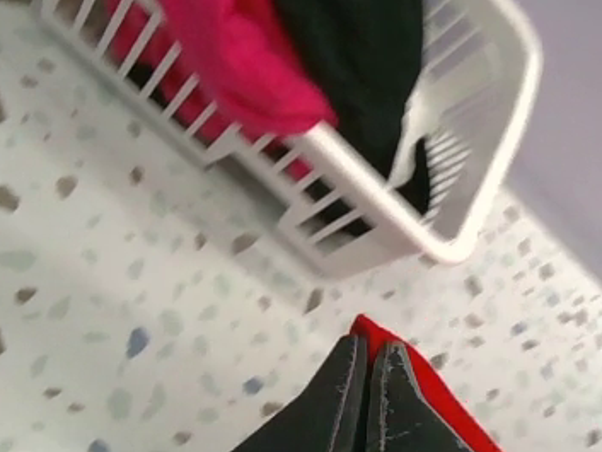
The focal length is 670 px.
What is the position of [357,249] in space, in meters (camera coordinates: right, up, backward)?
(0.043, -0.018, -0.502)

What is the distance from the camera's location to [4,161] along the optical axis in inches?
18.31

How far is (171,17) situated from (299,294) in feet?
0.806

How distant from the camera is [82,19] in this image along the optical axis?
47.7 cm

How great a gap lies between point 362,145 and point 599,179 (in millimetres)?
383

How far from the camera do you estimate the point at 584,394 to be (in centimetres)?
68.9

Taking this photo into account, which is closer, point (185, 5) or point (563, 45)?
point (185, 5)

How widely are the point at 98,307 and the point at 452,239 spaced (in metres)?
0.241

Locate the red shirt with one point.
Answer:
(442, 401)

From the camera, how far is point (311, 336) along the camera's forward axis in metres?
0.536

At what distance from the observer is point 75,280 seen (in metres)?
0.459

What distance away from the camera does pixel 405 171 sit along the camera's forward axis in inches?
22.02

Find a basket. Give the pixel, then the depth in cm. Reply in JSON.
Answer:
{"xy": [483, 17], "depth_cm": 62.0}

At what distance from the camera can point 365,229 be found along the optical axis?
483 mm

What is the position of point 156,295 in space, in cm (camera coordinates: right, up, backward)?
(-9.9, -4.9, -48.4)

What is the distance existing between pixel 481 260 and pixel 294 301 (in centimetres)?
24.2

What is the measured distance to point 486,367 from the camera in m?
0.626

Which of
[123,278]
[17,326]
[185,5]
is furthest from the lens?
[123,278]
